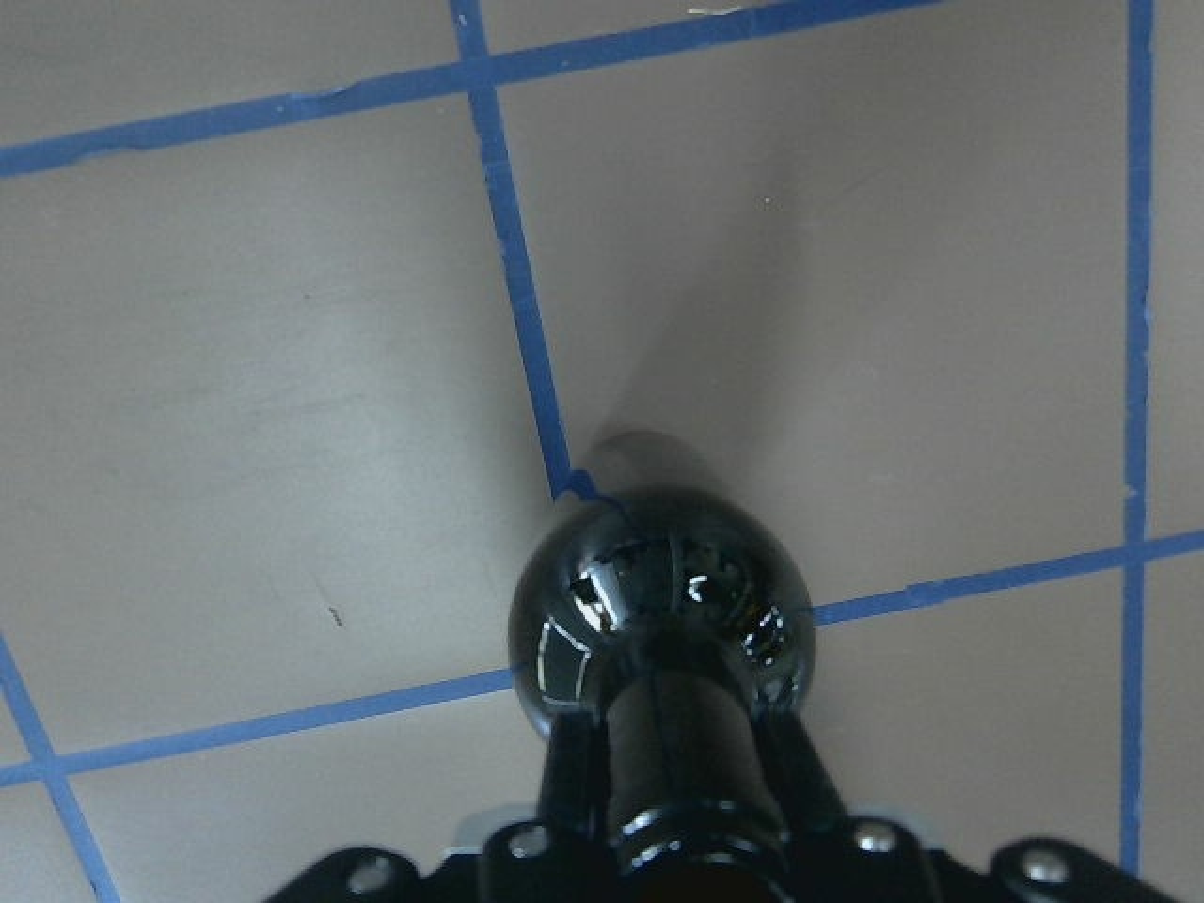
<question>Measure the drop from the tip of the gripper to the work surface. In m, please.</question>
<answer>0.200 m</answer>
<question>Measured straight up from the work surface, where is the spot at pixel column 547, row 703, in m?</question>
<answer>0.164 m</answer>
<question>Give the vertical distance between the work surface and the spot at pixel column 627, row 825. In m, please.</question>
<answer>0.240 m</answer>
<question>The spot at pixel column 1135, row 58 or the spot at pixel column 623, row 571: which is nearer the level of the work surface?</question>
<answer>The spot at pixel column 1135, row 58</answer>
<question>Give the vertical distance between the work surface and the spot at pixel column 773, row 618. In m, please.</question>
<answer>0.160 m</answer>
